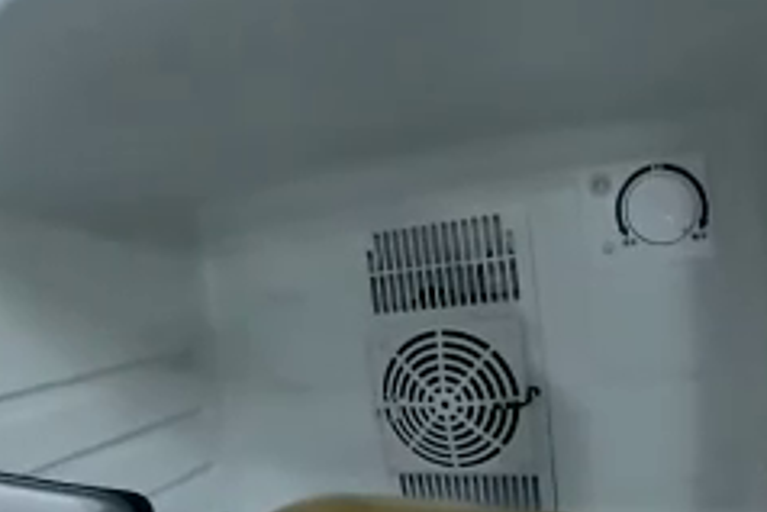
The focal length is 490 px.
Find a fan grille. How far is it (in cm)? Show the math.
Position in the image: (452, 391)
Opposite edges: (399, 347), (502, 450)
Span in the image = √((502 - 399)² + (450 - 347)²) = 146 px
True span ≈ 8.1 cm
Distance = focal length · true span / span in the image = 490 · 8.1 / 146 = 27.2 cm
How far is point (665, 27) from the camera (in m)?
0.13
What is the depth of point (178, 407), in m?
0.29
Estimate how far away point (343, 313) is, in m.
0.29
